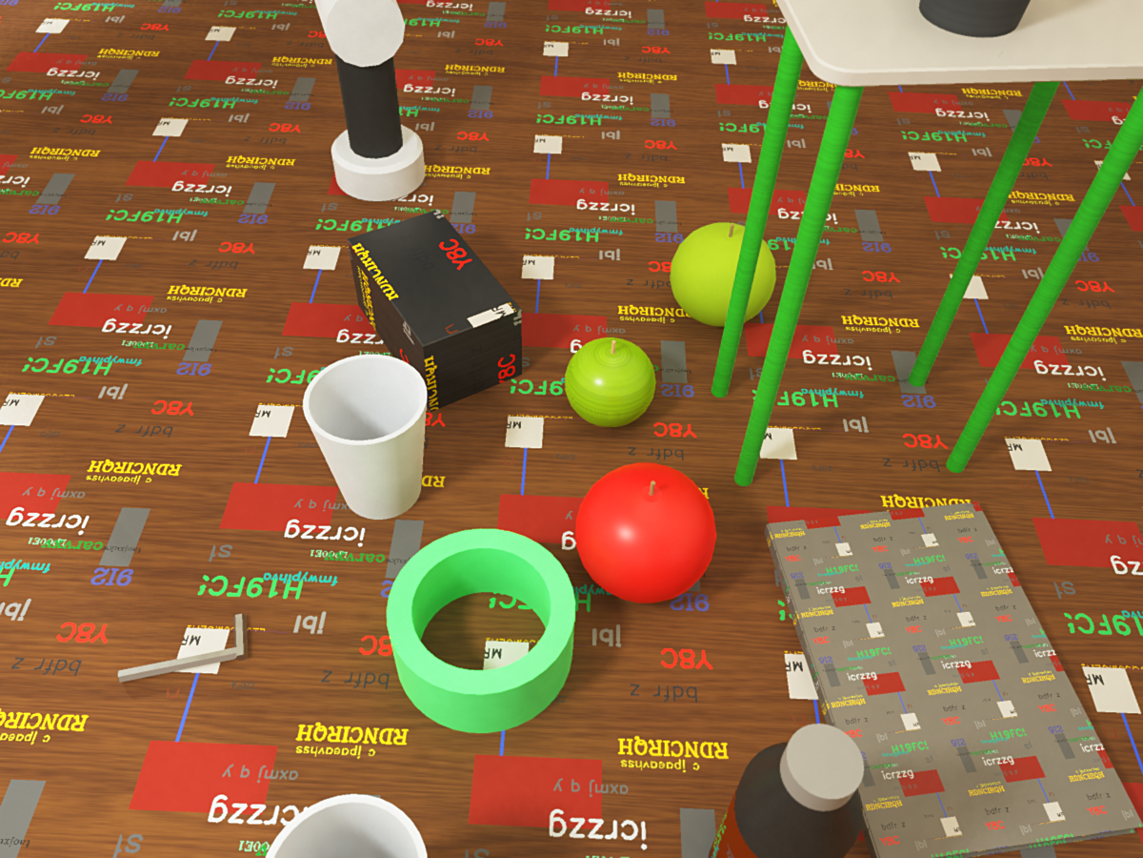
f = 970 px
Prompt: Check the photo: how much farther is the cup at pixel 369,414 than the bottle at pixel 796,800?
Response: 24.1 centimeters

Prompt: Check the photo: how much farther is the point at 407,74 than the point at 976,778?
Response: 45.9 centimeters

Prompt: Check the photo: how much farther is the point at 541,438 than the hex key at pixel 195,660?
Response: 12.3 centimeters

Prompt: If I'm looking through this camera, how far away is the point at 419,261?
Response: 68.8 centimeters

